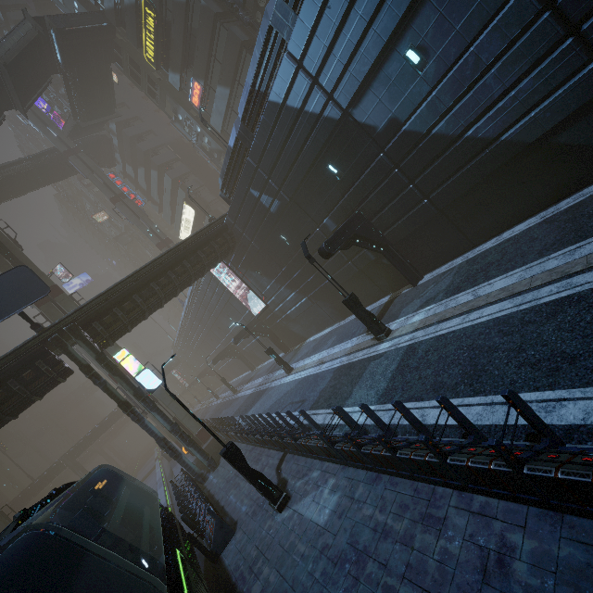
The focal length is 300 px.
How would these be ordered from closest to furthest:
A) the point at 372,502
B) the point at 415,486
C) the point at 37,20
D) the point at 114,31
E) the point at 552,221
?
1. the point at 415,486
2. the point at 372,502
3. the point at 552,221
4. the point at 37,20
5. the point at 114,31

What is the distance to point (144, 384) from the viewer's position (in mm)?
17750

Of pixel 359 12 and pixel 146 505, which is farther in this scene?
pixel 146 505

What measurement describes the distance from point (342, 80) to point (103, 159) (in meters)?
51.8

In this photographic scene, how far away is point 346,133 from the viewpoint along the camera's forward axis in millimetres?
13555

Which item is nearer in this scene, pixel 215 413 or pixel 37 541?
pixel 37 541

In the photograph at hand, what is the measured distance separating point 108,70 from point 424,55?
41557mm

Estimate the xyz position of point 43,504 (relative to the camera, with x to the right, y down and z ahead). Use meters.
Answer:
(-6.38, 5.23, 7.46)

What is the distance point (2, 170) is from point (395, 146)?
168ft

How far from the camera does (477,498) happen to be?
4828mm

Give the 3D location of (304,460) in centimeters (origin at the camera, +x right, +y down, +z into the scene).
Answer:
(27, 566, 1020)

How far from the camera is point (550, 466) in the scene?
3.70 m

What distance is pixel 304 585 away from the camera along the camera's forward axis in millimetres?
6156

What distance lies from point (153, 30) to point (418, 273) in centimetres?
3322

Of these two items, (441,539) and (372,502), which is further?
(372,502)

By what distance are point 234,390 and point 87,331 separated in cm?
2219

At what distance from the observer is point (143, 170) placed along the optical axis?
49.1m

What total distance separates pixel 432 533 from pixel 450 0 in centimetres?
1392

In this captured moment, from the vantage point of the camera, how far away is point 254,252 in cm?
2361

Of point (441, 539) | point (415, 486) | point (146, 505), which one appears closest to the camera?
point (441, 539)

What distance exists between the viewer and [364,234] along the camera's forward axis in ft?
48.7

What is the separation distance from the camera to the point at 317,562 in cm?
634

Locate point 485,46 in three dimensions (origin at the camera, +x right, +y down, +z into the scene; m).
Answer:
(5.83, -7.68, 9.12)
